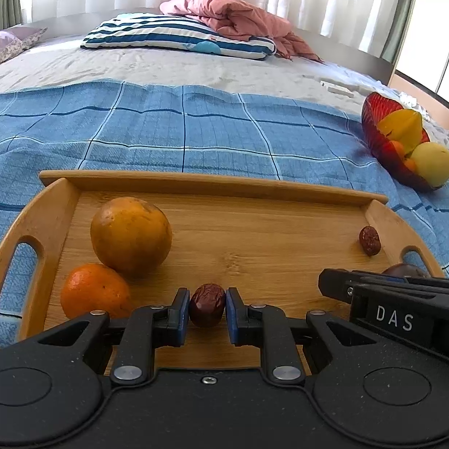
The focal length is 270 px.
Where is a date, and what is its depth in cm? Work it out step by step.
Pixel: (206, 305)
Edge pixels: (205, 327), (209, 283)
Size in the image = √((209 − 205)² + (327 − 283)²) = 44 px
Real size ≈ 2.4 cm
Depth = focal length × real size / size in the image = 270 × 2.4 / 44 = 14.7 cm
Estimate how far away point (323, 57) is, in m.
1.265
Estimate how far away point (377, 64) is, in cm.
126.2
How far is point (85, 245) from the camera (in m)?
0.191
